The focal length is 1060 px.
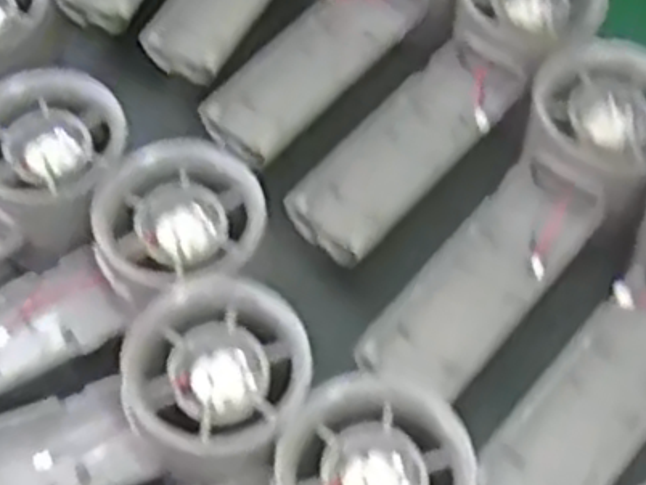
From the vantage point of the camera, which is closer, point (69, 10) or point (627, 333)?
point (627, 333)

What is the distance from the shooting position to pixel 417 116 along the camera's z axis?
414mm

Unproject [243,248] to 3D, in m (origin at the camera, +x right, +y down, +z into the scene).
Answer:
(-0.027, 0.002, 0.354)

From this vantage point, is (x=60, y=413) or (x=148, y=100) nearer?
(x=60, y=413)

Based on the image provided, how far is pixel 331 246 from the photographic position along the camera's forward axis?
1.285ft

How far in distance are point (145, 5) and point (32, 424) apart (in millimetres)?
189

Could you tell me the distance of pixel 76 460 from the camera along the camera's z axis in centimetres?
33.9

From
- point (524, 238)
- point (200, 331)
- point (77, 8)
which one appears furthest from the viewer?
point (77, 8)

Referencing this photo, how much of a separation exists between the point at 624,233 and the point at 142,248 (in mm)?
176

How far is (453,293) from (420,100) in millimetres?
86

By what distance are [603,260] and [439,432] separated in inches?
4.39

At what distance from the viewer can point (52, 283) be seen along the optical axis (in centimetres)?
37.2

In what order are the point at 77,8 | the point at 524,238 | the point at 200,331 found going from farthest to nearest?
1. the point at 77,8
2. the point at 524,238
3. the point at 200,331

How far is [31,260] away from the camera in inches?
14.86

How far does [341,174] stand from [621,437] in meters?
0.137

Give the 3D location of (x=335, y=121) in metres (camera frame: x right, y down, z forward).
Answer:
(0.005, -0.050, 0.431)

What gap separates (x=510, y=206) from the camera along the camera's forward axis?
39.3 centimetres

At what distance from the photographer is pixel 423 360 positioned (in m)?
0.362

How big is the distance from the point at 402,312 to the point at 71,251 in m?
0.119

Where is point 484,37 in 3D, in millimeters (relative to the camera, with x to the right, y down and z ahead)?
(65, -82, 422)

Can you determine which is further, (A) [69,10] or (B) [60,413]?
(A) [69,10]

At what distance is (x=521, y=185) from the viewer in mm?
397

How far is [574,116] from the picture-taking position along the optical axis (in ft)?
1.289
